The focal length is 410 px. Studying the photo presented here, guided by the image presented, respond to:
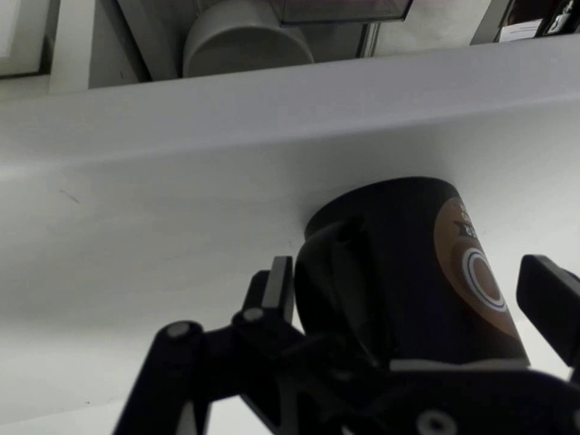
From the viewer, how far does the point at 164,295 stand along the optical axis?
0.882 ft

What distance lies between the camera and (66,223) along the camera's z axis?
18.1cm

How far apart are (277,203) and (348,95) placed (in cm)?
6.0

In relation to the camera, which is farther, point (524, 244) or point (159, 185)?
point (524, 244)

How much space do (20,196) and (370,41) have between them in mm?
290

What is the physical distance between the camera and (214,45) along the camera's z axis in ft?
0.935

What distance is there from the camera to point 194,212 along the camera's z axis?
0.622 feet

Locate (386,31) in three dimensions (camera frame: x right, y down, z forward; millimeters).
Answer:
(80, -154, 337)

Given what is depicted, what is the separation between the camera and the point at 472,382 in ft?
0.265

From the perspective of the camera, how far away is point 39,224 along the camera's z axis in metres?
0.179

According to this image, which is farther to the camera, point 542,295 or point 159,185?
point 159,185

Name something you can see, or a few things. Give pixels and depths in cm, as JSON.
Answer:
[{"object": "dark mug", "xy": [404, 266], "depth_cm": 16.5}, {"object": "white counter", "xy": [120, 241], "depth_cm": 20.1}]

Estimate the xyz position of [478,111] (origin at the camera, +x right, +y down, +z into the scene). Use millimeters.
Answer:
(74, -42, 158)

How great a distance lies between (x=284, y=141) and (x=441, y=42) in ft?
0.873

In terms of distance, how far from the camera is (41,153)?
0.503 feet

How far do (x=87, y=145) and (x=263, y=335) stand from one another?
9.8 centimetres

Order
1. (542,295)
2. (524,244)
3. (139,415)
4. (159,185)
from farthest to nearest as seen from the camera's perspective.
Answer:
1. (524,244)
2. (159,185)
3. (542,295)
4. (139,415)

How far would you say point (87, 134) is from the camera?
0.511 ft
